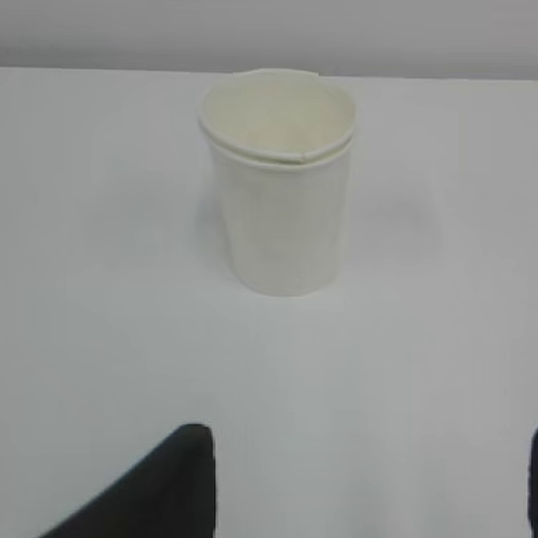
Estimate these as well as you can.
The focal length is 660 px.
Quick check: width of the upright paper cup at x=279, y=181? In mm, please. roughly 55 mm
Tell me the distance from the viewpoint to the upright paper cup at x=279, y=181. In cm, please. 26.6 cm, roughly.
